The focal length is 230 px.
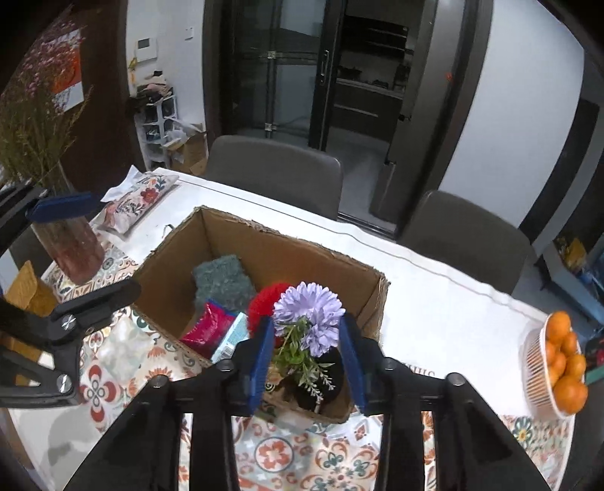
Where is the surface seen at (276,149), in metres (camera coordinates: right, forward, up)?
(-0.066, 0.495, 0.257)

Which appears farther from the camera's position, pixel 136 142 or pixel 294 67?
pixel 136 142

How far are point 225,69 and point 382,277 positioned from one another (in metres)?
1.66

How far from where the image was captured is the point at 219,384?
6.9 cm

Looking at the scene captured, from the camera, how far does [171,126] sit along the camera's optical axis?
1.28 metres

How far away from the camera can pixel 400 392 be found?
6.4 cm

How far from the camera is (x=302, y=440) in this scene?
228 millimetres

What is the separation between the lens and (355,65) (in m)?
2.29

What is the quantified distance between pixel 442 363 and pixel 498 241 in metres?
0.35

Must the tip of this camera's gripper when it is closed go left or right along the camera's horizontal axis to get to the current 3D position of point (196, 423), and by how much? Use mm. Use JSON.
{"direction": "left", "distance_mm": 33}

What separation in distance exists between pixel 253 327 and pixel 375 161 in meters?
2.65

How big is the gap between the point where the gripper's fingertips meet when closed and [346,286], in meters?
0.13

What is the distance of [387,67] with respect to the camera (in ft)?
7.09

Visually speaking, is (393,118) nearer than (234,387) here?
No

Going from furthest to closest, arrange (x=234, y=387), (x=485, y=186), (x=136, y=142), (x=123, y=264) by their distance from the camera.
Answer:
(x=136, y=142), (x=485, y=186), (x=123, y=264), (x=234, y=387)

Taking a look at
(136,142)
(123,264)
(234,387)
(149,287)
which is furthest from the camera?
(136,142)

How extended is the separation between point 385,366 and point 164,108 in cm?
189.6

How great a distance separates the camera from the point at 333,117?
8.892ft

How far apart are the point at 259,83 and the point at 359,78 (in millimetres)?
2148

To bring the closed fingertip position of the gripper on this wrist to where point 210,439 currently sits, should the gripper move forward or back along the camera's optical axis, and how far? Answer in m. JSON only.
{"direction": "back", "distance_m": 0.083}

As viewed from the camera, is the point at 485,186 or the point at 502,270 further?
the point at 485,186

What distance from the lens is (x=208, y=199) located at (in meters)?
0.51

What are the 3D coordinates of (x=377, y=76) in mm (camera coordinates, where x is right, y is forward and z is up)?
(975, 2303, 2478)

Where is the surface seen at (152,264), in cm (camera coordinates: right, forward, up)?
(-16.1, 20.8, -0.4)

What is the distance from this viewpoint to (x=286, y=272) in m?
0.28

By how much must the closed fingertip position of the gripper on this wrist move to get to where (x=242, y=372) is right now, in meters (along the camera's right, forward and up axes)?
(-0.025, -0.050, -0.006)

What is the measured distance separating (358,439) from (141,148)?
2165 millimetres
